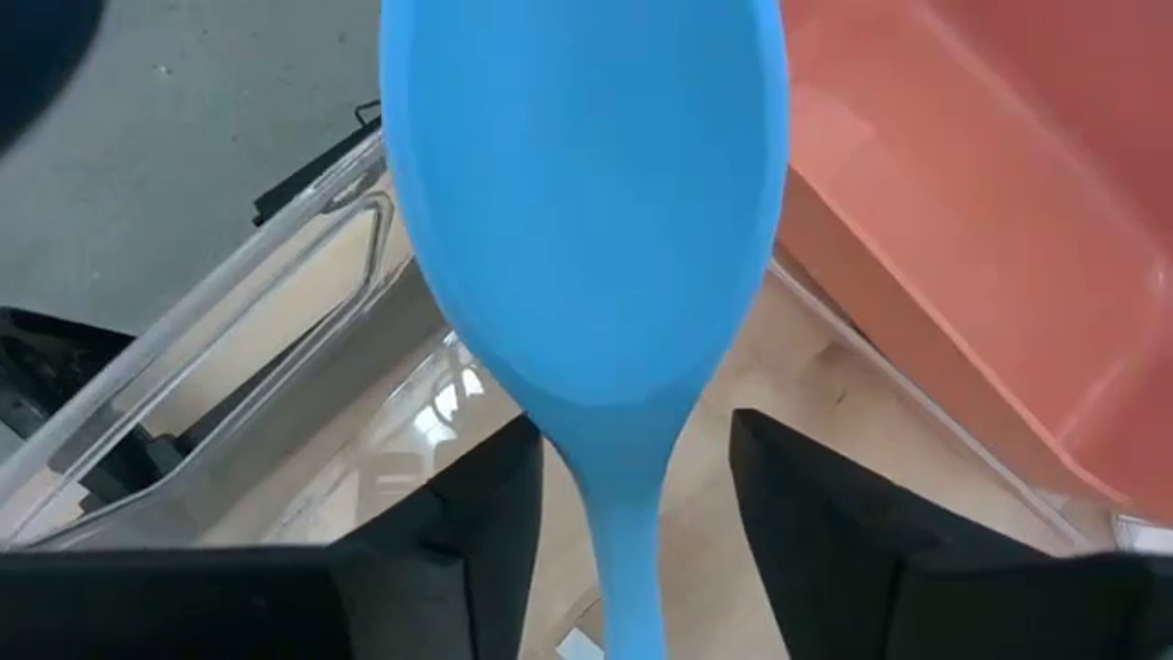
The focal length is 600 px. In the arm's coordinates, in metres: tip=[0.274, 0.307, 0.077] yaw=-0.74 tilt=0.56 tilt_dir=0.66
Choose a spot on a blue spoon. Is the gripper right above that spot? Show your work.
Blue spoon: at (587, 241)
Where the gripper would land: (645, 439)
Error right in the image ≈ -0.013 m
Error up in the image ≈ 0.026 m
Image right, in the arm's axes = (cos(yaw), sin(yaw)) = (cos(-0.74), sin(-0.74)) = (0.738, -0.674)
Image up, in the arm's axes = (-sin(yaw), cos(yaw)) = (0.674, 0.738)
Move = error right * image right + error up * image up = -0.013 * (0.738, -0.674) + 0.026 * (0.674, 0.738) = (0.008, 0.028) m
New position = tip + move = (0.274, 0.307) + (0.008, 0.028) = (0.282, 0.335) m
Length of the move = sqrt(0.008^2 + 0.028^2) = 0.029 m
Lined up (within 0.02 m)? 0.029 >= 0.02, so no
